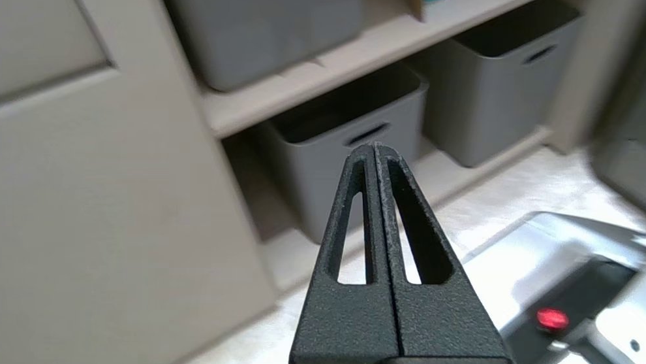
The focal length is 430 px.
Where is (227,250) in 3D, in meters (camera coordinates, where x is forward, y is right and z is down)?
(0.632, -0.140, 0.099)

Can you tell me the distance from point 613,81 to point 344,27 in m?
0.621

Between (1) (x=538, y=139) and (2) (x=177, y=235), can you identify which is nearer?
(2) (x=177, y=235)

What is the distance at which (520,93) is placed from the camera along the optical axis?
831mm

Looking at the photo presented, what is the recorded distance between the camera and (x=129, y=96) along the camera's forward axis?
41.0 centimetres

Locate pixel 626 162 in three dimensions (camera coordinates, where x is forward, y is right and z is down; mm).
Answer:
(844, 612, -40)

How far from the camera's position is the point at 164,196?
509 mm

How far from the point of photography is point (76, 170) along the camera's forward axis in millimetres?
431

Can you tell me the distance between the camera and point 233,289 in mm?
706

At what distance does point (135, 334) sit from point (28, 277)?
21.1cm

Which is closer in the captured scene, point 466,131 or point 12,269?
point 12,269

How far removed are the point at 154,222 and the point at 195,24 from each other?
0.237 m

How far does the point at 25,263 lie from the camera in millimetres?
469

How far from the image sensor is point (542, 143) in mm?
1011

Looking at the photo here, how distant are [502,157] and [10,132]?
2.946ft

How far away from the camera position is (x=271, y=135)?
2.180 ft

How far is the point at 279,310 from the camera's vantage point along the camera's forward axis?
0.821 m

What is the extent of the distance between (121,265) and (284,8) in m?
0.373

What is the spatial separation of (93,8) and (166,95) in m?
0.102

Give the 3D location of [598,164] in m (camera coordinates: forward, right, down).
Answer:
(0.916, 0.599, -0.039)
